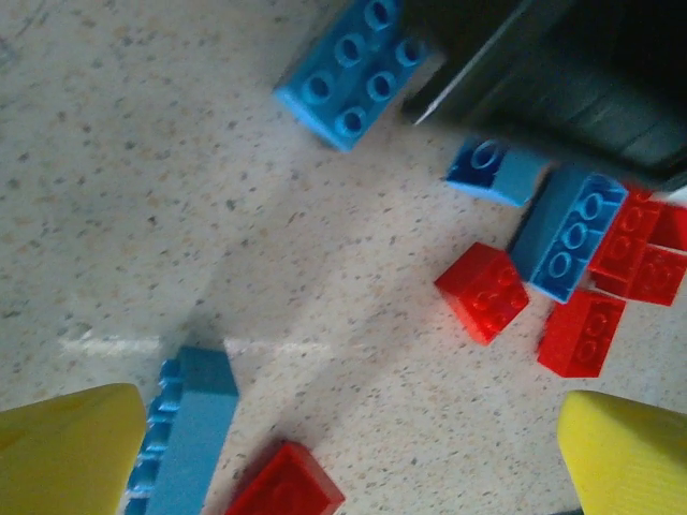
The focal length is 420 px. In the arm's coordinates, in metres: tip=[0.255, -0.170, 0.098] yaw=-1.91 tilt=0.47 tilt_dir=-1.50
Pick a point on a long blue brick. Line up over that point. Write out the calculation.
Long blue brick: at (191, 413)
Where the gripper would land: (258, 285)
Gap right in the picture ≈ -0.032 m
Gap up in the picture ≈ -0.032 m
Picture right, in the arm's axes = (cos(yaw), sin(yaw)) = (cos(-1.91), sin(-1.91)) = (-0.333, -0.943)
Picture up, in the arm's axes = (-sin(yaw), cos(yaw)) = (0.943, -0.333)
Move = gap right × picture right + gap up × picture up = -0.032 × (-0.333, -0.943) + (-0.032) × (0.943, -0.333) = (-0.020, 0.041) m
Goal = tip + move = (0.255, -0.170) + (-0.020, 0.041) = (0.235, -0.129) m
Length of the move = √((-0.020)² + 0.041²) = 0.046 m
Already lined up (within 0.02 m)? 0.046 ≥ 0.02, so no
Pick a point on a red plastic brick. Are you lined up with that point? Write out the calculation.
Red plastic brick: at (483, 289)
Where the gripper would land: (258, 285)
Gap right in the picture ≈ 0.098 m
Gap up in the picture ≈ -0.010 m
Picture right, in the arm's axes = (cos(yaw), sin(yaw)) = (cos(-1.91), sin(-1.91)) = (-0.333, -0.943)
Picture up, in the arm's axes = (-sin(yaw), cos(yaw)) = (0.943, -0.333)
Move = gap right × picture right + gap up × picture up = 0.098 × (-0.333, -0.943) + (-0.010) × (0.943, -0.333) = (-0.042, -0.089) m
Goal = tip + move = (0.255, -0.170) + (-0.042, -0.089) = (0.213, -0.259) m
Length of the move = √((-0.042)² + (-0.089)²) = 0.098 m
Lined up (within 0.02 m)? 0.098 ≥ 0.02, so no
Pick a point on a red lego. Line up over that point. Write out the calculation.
Red lego: at (581, 326)
Where the gripper would land: (258, 285)
Gap right in the picture ≈ 0.165 m
Gap up in the picture ≈ -0.041 m
Picture right, in the arm's axes = (cos(yaw), sin(yaw)) = (cos(-1.91), sin(-1.91)) = (-0.333, -0.943)
Picture up, in the arm's axes = (-sin(yaw), cos(yaw)) = (0.943, -0.333)
Move = gap right × picture right + gap up × picture up = 0.165 × (-0.333, -0.943) + (-0.041) × (0.943, -0.333) = (-0.094, -0.142) m
Goal = tip + move = (0.255, -0.170) + (-0.094, -0.142) = (0.161, -0.312) m
Length of the move = √((-0.094)² + (-0.142)²) = 0.170 m
Already lined up (within 0.02 m)? 0.170 ≥ 0.02, so no
